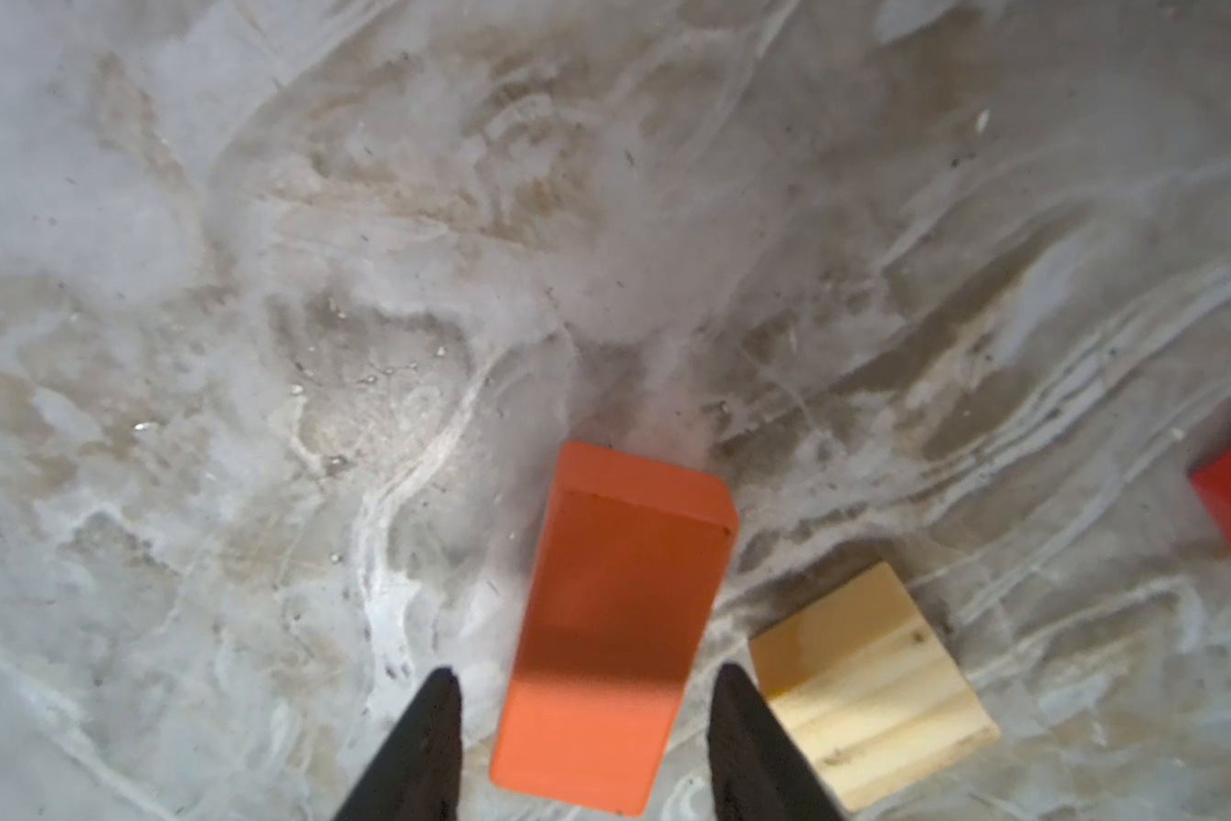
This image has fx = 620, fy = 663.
Operator: If the gripper is at the image centre, which way, right or left, must it move in the image to reach the tan cube at (x=865, y=687)?
Robot: Right.
Operator: If someone who confuses left with right were asked to point at the object on the right here, which would they point at, the orange oblong block at (x=640, y=519) or the tan cube at (x=865, y=687)?
Robot: The orange oblong block.
